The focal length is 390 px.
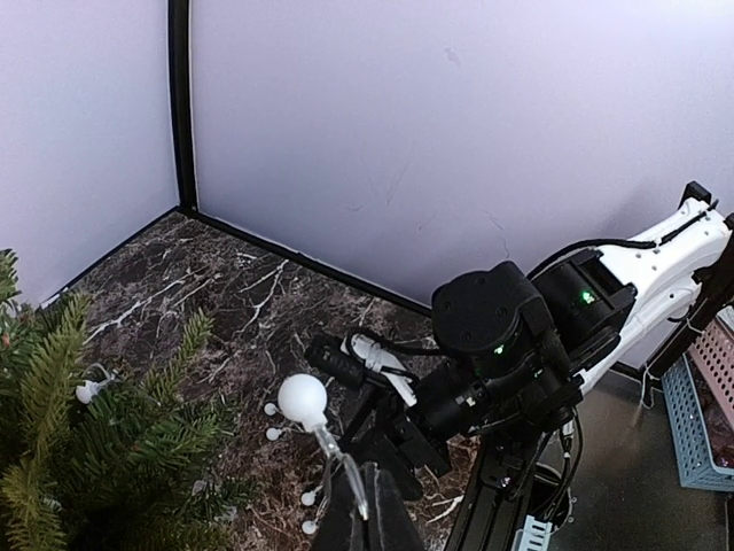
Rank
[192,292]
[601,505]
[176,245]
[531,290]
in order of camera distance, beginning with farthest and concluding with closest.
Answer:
[176,245] > [192,292] > [601,505] > [531,290]

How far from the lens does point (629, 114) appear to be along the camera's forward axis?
0.394m

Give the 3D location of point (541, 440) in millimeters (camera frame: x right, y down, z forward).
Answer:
(248, 219, 459)

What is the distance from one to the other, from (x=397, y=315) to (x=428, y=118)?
1.019 feet

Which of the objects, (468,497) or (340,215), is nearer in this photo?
(468,497)

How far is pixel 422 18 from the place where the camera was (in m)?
0.443

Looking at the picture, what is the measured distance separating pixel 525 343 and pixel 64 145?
693 mm

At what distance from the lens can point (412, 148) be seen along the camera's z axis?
22.35 inches

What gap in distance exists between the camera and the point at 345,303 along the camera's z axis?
64.1 centimetres

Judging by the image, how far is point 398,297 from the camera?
28.36 inches

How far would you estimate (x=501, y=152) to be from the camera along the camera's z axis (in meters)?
0.509

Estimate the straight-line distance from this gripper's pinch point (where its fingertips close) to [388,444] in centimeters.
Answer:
18.7

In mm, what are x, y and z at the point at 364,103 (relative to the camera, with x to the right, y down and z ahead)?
(11, -261, 557)

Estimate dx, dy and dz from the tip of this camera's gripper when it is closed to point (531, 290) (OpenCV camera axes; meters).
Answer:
(0.106, -0.045, 0.135)

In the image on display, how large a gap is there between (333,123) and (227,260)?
0.301 m

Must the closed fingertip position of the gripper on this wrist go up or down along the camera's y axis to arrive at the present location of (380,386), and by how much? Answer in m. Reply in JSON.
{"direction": "down", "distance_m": 0.032}

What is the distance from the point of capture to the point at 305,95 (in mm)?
591

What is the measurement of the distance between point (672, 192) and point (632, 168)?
0.241ft

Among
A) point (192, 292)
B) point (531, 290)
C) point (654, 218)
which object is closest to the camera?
point (531, 290)

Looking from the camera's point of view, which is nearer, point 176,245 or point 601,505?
point 601,505

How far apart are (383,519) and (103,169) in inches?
29.22

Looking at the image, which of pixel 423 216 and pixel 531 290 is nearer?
pixel 531 290

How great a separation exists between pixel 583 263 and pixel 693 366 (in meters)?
0.459

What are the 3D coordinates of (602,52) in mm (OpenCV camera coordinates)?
(304, -278, 366)

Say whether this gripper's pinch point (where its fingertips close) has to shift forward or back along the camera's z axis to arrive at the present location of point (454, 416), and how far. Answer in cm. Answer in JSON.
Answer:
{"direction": "forward", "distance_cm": 19.2}

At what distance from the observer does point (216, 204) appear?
0.827 m

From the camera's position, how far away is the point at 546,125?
458 mm
